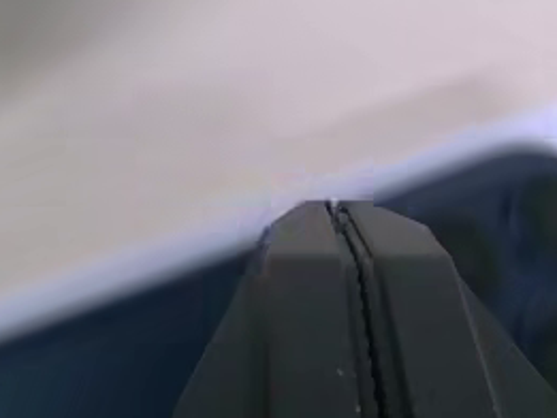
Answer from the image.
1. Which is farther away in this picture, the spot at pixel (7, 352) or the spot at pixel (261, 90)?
The spot at pixel (261, 90) is the more distant one.
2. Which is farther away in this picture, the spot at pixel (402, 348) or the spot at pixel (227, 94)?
The spot at pixel (227, 94) is the more distant one.
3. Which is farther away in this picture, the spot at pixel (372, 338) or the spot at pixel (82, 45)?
The spot at pixel (82, 45) is the more distant one.
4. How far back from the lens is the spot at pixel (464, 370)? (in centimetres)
The camera is 6.6 cm from the spot at pixel (464, 370).
